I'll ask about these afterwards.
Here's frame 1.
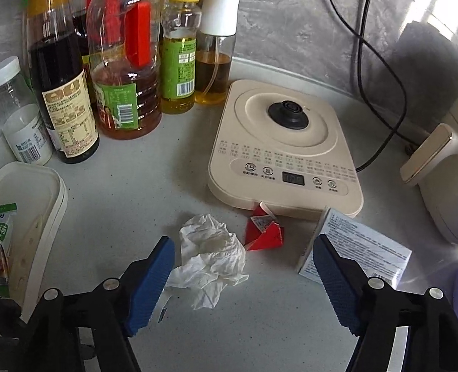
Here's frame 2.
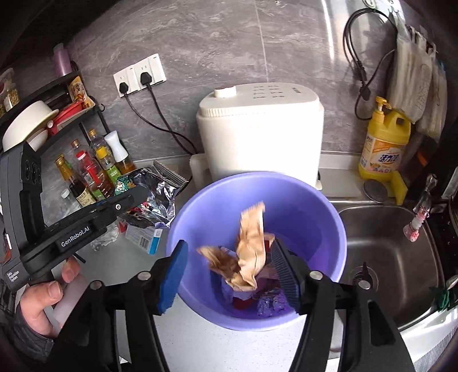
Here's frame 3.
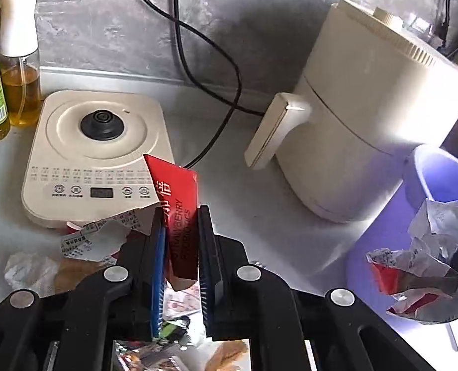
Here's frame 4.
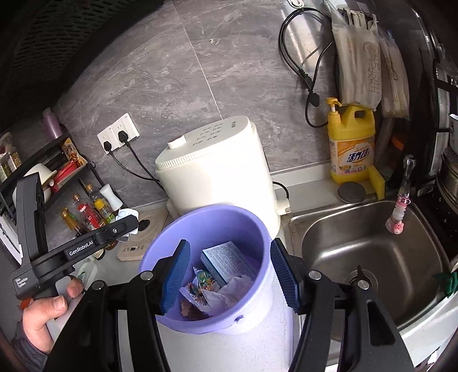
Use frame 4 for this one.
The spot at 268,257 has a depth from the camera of 17.4 cm.
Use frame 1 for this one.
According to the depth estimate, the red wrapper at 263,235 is 18.2 cm from the camera.
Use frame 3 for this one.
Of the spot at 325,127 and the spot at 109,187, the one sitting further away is the spot at 325,127.
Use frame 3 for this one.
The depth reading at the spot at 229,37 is 40.6 cm.
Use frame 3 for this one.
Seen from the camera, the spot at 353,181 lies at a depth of 34.6 cm.
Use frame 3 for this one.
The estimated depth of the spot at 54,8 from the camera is 30.1 cm.
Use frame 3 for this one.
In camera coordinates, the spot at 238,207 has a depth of 37.5 cm.
